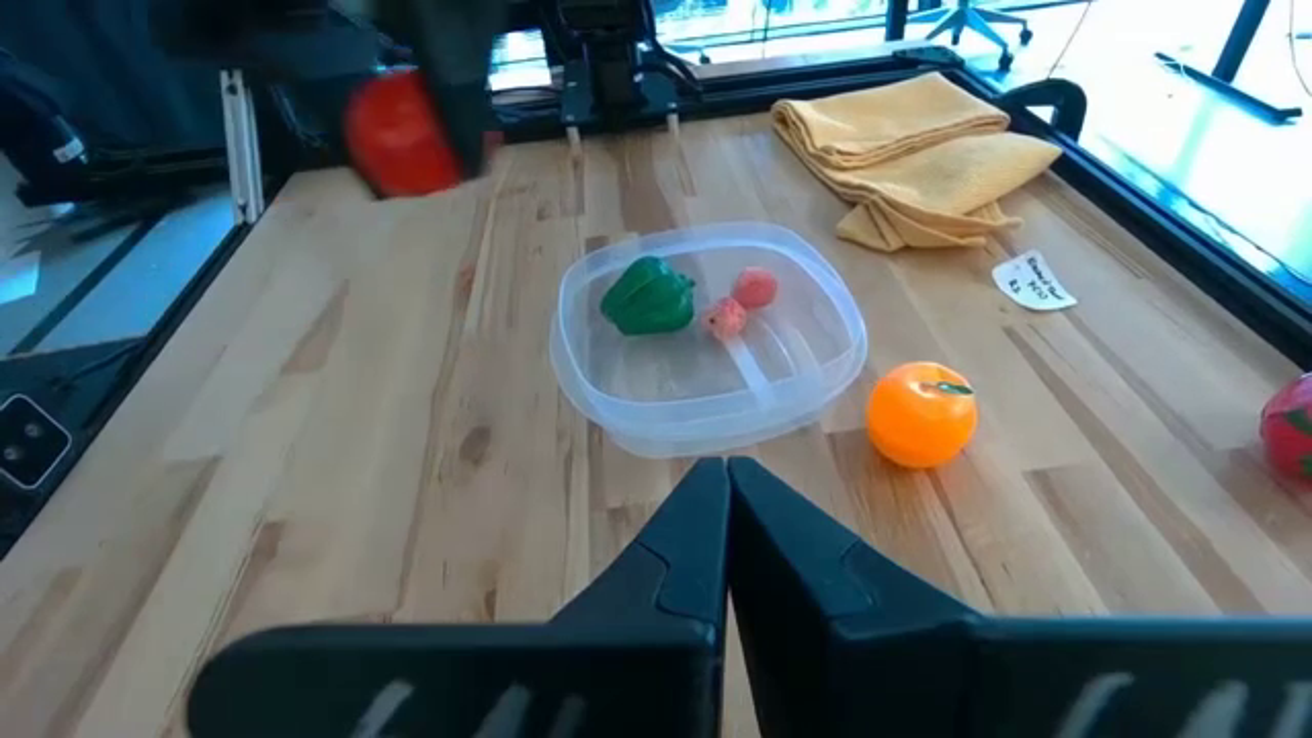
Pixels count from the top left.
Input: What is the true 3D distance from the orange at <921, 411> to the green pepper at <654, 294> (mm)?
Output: roughly 175 millimeters
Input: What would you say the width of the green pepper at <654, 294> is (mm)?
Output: Roughly 54 millimeters.
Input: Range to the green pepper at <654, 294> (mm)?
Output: It's about 416 millimeters away.
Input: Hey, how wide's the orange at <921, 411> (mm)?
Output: I'd put it at 52 millimeters.
